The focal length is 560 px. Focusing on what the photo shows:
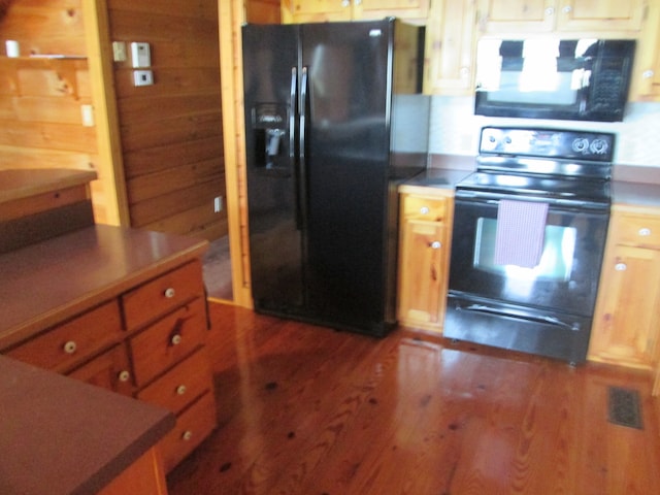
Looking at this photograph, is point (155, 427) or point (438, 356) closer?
point (155, 427)

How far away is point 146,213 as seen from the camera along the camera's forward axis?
380 centimetres

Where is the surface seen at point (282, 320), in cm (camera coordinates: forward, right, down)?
(332, -28, 43)

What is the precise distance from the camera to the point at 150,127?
3.70 m

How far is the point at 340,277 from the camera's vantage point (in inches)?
120

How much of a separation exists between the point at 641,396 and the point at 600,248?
2.31ft

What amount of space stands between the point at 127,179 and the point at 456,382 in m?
2.36

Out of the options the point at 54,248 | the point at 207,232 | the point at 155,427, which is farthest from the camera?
the point at 207,232

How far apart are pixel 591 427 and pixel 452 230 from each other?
110cm

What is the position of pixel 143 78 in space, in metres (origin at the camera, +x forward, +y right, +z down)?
(3.57, -1.19, -1.07)

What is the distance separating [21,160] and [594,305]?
3653 mm

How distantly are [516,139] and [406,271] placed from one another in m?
0.95

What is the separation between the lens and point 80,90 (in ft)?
11.1

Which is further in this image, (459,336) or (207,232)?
(207,232)

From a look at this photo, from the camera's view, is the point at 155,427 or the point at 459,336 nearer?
the point at 155,427

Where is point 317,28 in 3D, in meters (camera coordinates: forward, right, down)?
(2.71, -0.06, -1.06)

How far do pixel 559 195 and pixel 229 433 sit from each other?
6.00 ft

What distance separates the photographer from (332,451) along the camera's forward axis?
2.20m

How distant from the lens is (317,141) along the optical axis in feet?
9.46

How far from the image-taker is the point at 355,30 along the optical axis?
2.64 m

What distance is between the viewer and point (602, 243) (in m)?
2.59

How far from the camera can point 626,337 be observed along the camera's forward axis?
2.71 metres

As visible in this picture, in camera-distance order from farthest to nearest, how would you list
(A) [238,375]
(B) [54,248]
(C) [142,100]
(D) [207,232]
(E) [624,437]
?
(D) [207,232]
(C) [142,100]
(A) [238,375]
(E) [624,437]
(B) [54,248]
